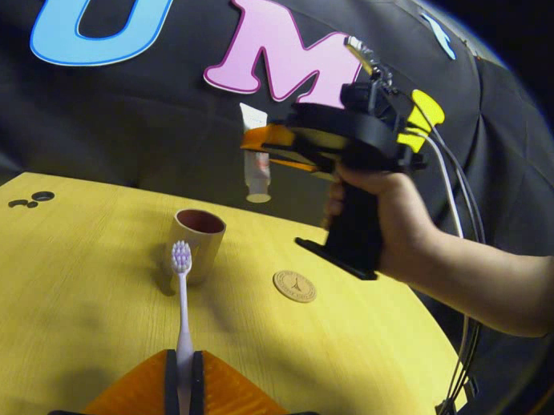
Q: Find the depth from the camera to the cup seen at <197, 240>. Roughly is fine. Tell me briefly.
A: Close to 298 mm.
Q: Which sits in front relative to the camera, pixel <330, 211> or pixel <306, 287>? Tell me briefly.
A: Pixel <330, 211> is in front.
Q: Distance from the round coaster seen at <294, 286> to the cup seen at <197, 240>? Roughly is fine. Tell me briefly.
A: Looks like 222 mm.
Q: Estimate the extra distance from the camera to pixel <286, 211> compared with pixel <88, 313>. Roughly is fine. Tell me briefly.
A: That's about 494 mm.
